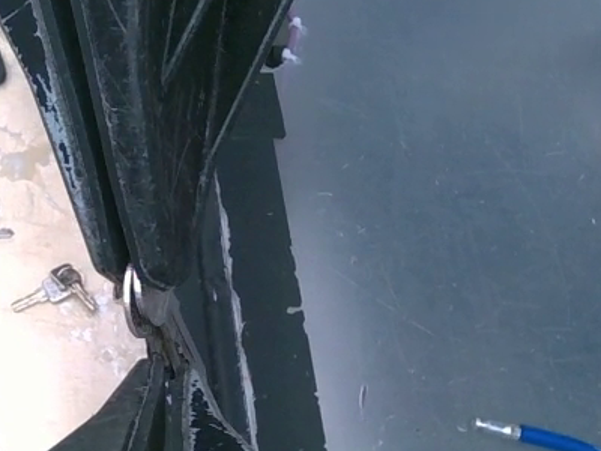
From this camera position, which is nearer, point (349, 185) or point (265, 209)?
point (265, 209)

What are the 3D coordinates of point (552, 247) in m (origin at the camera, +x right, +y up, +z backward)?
(0.200, -0.019, -0.557)

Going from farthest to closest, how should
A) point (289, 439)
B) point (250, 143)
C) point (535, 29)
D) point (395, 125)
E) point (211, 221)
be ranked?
point (535, 29), point (395, 125), point (250, 143), point (211, 221), point (289, 439)

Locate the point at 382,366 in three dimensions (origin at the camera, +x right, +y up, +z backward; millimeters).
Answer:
(56, -99, -462)

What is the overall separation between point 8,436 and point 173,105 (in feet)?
1.098

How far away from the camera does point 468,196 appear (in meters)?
0.556

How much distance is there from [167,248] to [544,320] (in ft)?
1.507

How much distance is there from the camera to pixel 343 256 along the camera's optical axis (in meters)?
0.494

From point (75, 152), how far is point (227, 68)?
42mm

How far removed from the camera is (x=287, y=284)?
0.469 m

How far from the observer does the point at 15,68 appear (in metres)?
0.493

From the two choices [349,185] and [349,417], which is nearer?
[349,417]

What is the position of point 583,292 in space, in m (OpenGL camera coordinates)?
(0.221, -0.054, -0.545)

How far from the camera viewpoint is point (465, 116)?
0.595 metres

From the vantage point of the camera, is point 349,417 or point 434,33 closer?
point 349,417

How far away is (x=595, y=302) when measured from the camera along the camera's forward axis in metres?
0.543

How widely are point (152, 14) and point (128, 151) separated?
0.074 feet

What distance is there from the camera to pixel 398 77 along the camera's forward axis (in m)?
0.595

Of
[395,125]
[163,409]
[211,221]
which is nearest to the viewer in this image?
[163,409]

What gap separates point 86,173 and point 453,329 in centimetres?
41.7

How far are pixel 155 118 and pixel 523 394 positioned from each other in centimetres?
44.1

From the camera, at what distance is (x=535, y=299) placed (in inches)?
20.74

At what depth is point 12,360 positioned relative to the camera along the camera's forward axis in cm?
39.3
